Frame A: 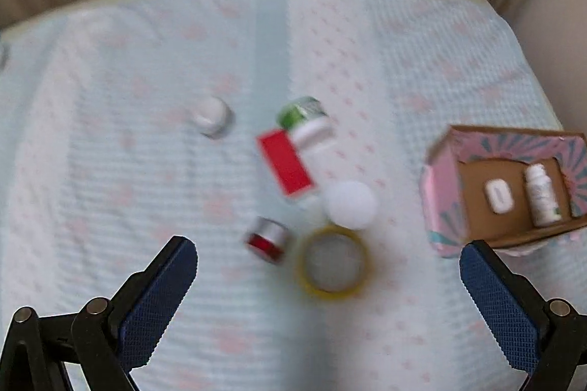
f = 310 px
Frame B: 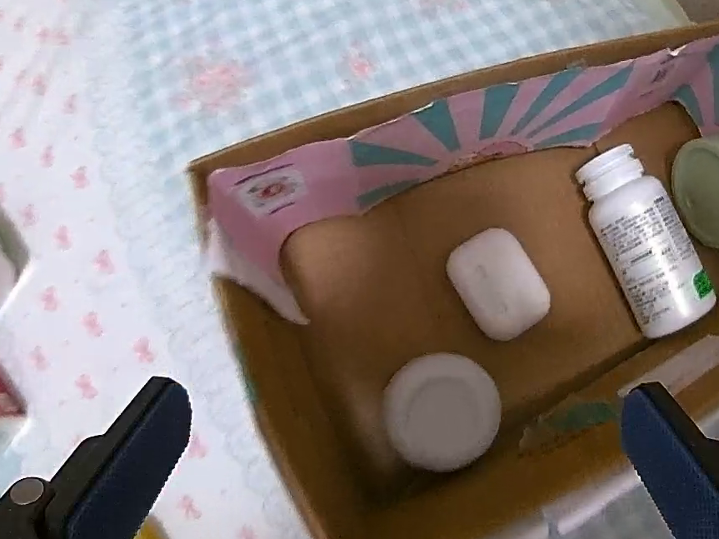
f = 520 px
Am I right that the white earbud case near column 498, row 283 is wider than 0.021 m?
Yes.

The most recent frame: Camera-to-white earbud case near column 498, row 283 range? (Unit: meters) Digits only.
0.270

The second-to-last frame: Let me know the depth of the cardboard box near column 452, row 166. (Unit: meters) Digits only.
0.401

